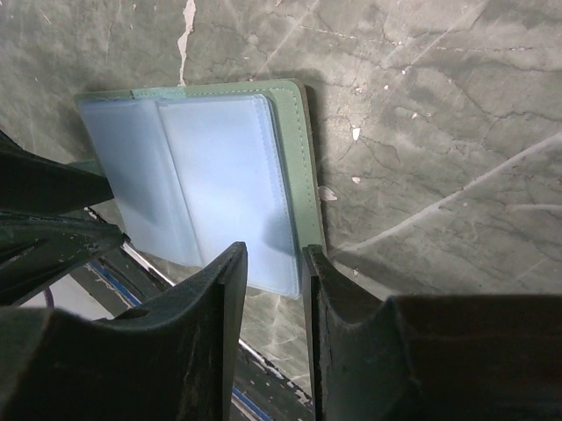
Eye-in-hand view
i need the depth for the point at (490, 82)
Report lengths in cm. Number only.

9.5

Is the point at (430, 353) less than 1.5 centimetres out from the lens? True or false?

False

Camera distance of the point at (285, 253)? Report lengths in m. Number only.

0.157

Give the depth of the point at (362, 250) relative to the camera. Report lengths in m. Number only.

0.143

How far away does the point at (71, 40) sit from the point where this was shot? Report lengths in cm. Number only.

18.6

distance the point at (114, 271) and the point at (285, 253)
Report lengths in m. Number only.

0.199

